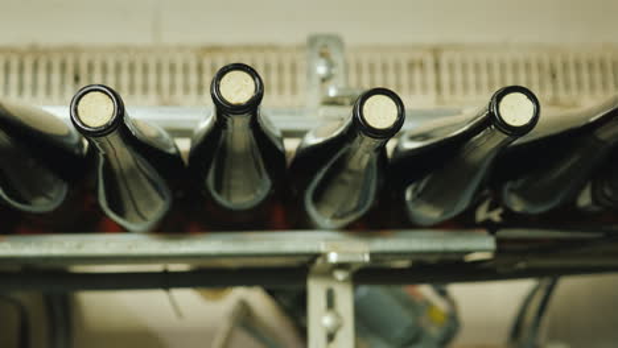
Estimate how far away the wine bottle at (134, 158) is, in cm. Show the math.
Endpoints: (99, 84), (149, 231)
True size ≈ 14.0 cm
Size in pixels = √((149 − 99)² + (231 − 84)²) = 155 px
Focal length ≈ 610 px
Distance from the camera = focal length × true size ÷ size in pixels = 610 × 14.0 ÷ 155 = 55.1 cm
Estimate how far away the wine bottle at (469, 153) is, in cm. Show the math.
Endpoints: (393, 181), (540, 110)
True size ≈ 15.5 cm
Size in pixels = √((540 − 393)² + (181 − 110)²) = 163 px
Distance from the camera = focal length × true size ÷ size in pixels = 610 × 15.5 ÷ 163 = 58.0 cm
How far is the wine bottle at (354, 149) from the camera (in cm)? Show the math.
Endpoints: (373, 88), (327, 229)
True size ≈ 14.7 cm
Size in pixels = √((373 − 327)² + (229 − 88)²) = 148 px
Distance from the camera = focal length × true size ÷ size in pixels = 610 × 14.7 ÷ 148 = 60.6 cm
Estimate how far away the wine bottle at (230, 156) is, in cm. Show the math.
Endpoints: (237, 63), (237, 229)
True size ≈ 16.1 cm
Size in pixels = 229 − 63 = 166 px
Distance from the camera = focal length × true size ÷ size in pixels = 610 × 16.1 ÷ 166 = 59.2 cm
